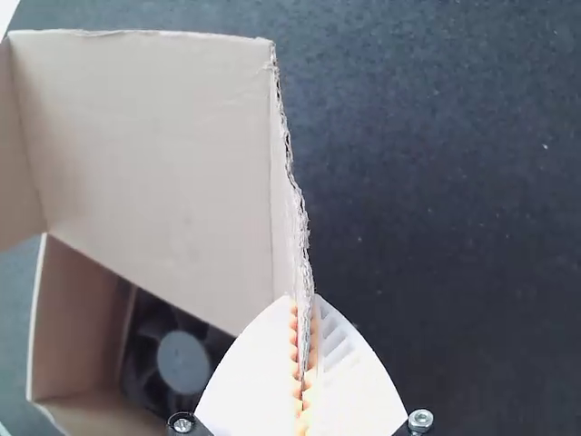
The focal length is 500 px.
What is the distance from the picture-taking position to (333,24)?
0.300m

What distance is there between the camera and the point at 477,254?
25.7 cm

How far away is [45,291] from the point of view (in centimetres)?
27.0

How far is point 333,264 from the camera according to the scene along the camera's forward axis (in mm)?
291

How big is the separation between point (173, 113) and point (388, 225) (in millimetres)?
149

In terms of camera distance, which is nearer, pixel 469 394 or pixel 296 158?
pixel 469 394

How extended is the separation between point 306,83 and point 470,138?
0.358 feet

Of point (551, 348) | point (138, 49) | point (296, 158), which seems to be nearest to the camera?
point (138, 49)

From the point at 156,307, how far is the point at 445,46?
9.79 inches

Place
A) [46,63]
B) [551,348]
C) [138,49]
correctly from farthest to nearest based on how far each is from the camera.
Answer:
[551,348] → [46,63] → [138,49]

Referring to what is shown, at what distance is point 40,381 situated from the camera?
0.900ft

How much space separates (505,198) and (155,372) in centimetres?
24.7

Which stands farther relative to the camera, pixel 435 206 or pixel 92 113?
pixel 435 206

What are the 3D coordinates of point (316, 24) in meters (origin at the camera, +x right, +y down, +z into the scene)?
(0.013, -0.134, 0.305)

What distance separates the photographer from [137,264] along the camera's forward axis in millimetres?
227

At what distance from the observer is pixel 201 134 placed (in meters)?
0.172

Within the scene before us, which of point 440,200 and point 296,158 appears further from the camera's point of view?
point 296,158

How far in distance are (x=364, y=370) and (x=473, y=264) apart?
16.2 centimetres

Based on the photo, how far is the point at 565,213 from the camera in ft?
0.779

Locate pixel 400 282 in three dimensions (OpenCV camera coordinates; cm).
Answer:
(5.8, 3.0, 27.5)

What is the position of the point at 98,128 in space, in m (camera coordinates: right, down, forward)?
(-0.086, -0.043, 0.197)

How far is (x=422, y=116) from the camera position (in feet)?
0.900

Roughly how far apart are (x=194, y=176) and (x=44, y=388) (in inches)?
8.09
